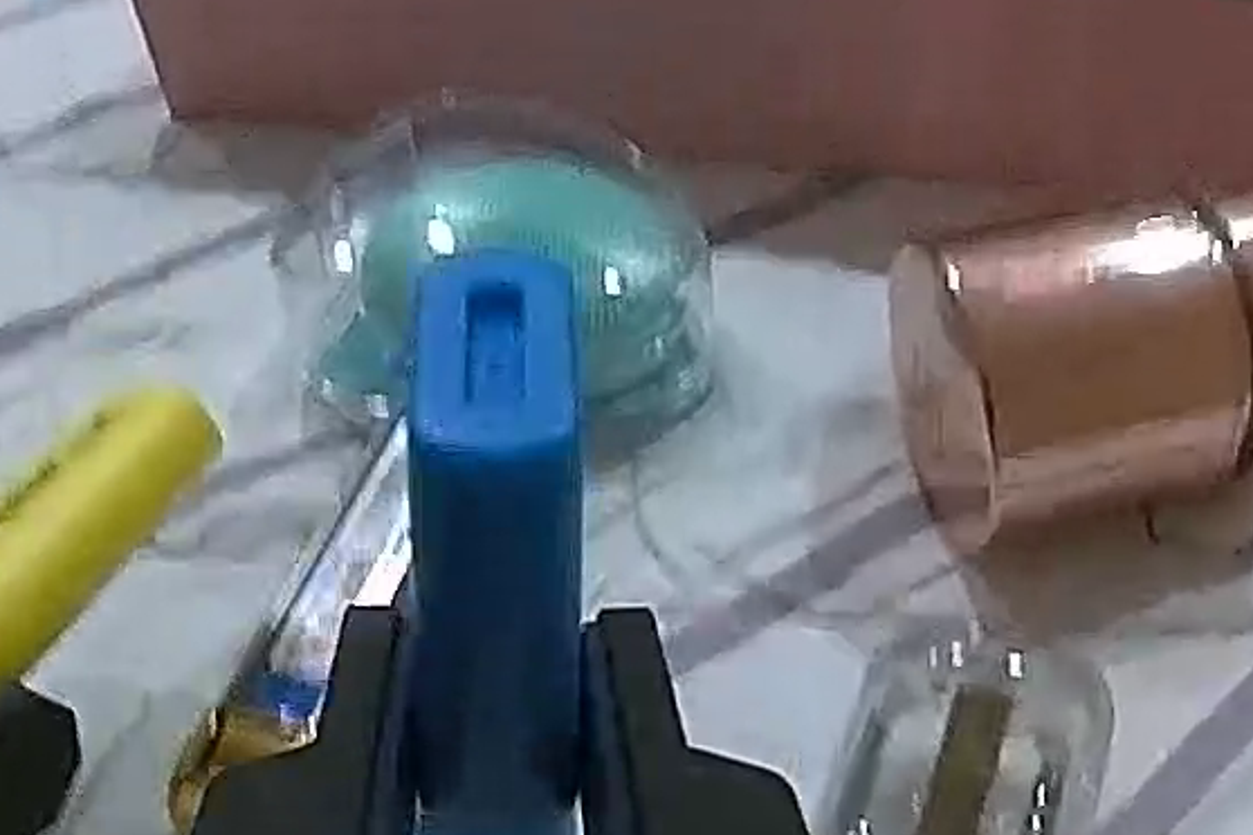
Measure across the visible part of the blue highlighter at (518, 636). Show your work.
True size: about 1.2 cm
Opposite edges: (409, 638), (584, 636)
Size in the image = sqrt((584 - 409)^2 + (638 - 636)^2) = 175 px
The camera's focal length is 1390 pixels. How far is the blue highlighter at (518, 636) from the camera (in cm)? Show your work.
Depth = focal length * true size / size in the image = 1390 * 1.2 / 175 = 9.5 cm
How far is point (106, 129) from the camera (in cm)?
30.0
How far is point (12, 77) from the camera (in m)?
0.324
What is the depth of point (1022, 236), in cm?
17.4
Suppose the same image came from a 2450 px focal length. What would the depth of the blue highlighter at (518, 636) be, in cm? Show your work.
Depth = focal length * true size / size in the image = 2450 * 1.2 / 175 = 16.8 cm
